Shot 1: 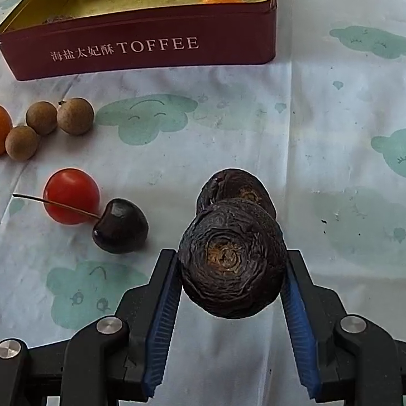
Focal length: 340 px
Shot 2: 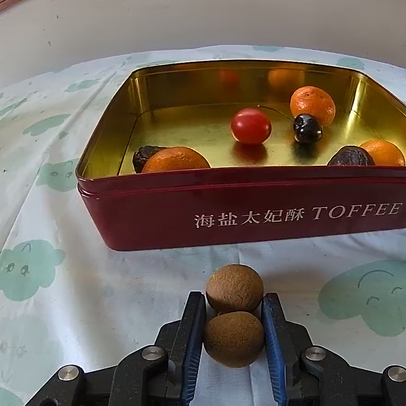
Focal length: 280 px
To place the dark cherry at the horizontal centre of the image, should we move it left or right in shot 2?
Left
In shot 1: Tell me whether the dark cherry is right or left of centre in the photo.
Left
